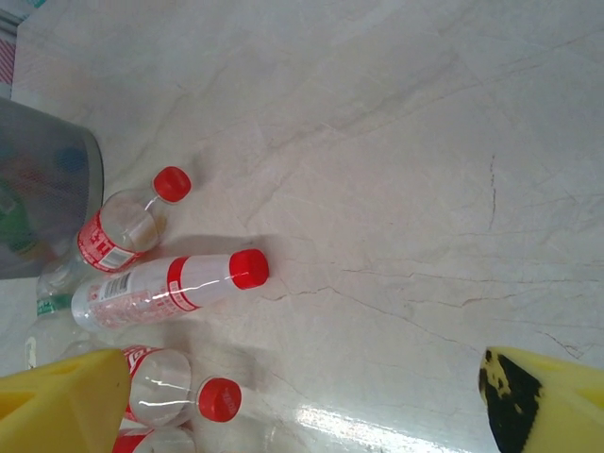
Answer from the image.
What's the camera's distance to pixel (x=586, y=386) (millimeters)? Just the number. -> 69
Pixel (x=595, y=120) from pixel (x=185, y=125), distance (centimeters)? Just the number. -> 33.4
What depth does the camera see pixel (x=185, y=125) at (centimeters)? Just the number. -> 38.1
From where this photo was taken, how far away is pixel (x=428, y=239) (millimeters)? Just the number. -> 230
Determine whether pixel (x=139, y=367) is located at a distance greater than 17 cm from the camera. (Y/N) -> Y
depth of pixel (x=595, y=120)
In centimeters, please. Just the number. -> 18.7
